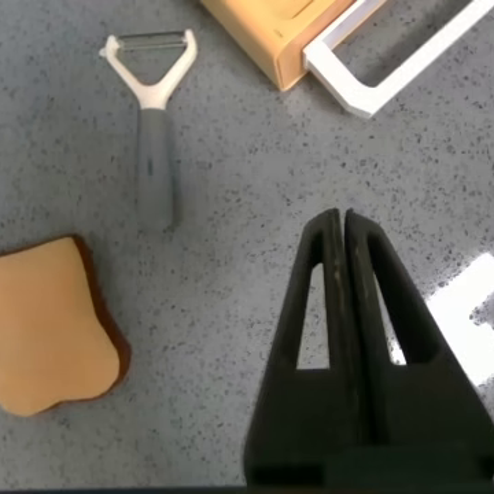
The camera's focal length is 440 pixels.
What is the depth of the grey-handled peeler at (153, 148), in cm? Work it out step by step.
Real size: about 14.2 cm
Opposite edges: (147, 32), (158, 230)
Apparent size = sqrt((158 - 147)^2 + (230 - 32)^2) = 198 px
Depth = focal length * real size / apparent size = 440 * 14.2 / 198 = 31.6 cm
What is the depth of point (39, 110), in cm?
32.5
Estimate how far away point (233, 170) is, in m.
0.32
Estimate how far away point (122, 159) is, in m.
0.33
